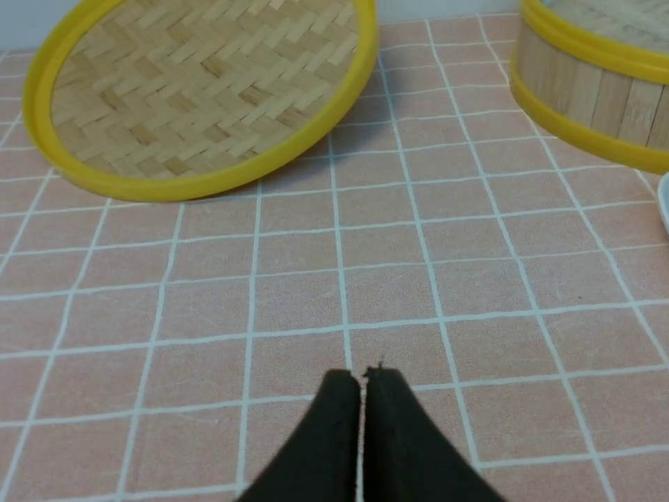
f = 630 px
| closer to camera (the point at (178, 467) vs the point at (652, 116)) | The point at (178, 467). |
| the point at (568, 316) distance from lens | 30.8 cm. |
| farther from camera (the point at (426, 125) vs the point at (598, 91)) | The point at (426, 125). |
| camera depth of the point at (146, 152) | 42.8 cm. |
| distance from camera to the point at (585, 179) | 39.1 cm. |
